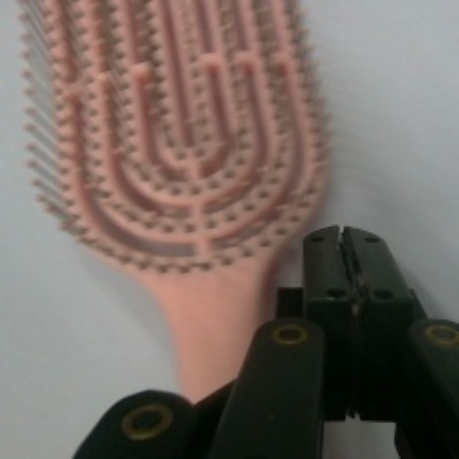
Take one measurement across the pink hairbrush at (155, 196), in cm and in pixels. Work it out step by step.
Real span ≈ 7.7 cm
Edge pixels: (43, 203), (322, 188)
Apparent span = √((322 − 43)² + (203 − 188)²) = 279 px
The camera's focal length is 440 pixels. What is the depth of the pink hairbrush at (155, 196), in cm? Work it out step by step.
Depth = focal length × real span ÷ apparent span = 440 × 7.7 ÷ 279 = 12.1 cm
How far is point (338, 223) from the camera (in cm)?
12.4
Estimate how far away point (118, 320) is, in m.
0.116
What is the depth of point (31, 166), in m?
0.122
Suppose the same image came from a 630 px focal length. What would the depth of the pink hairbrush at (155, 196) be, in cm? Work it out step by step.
Depth = focal length × real span ÷ apparent span = 630 × 7.7 ÷ 279 = 17.4 cm
